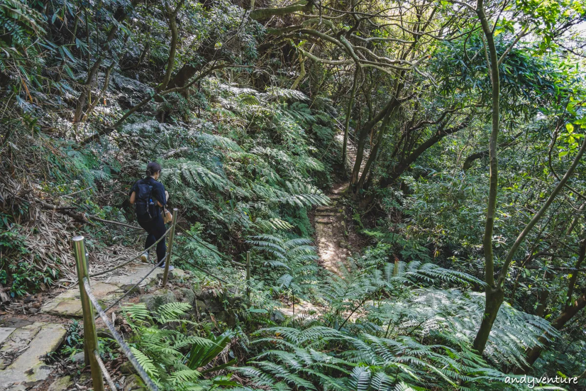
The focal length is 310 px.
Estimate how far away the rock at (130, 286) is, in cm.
327.1
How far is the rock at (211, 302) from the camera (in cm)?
373.6
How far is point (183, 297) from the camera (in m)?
3.45
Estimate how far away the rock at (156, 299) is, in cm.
306.8
